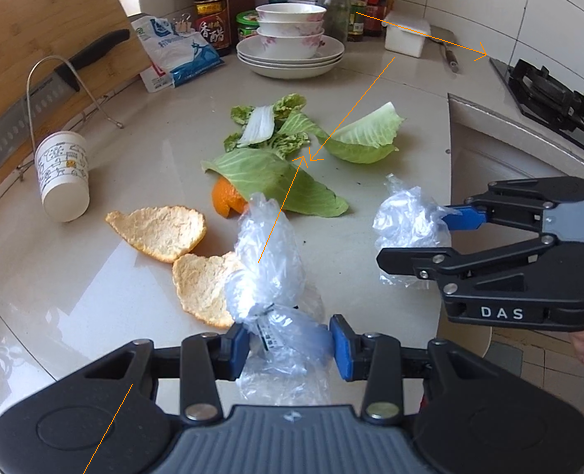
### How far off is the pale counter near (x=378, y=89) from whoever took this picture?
0.449 m

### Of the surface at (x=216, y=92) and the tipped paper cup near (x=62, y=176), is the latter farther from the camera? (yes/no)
No

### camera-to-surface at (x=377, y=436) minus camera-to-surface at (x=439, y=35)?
-0.679 m

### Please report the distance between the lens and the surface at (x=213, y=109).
0.396 m

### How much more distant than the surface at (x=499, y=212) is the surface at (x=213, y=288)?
0.045 m

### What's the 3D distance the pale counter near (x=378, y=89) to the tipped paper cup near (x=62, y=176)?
0.456 m

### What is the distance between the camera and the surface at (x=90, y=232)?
0.259 m

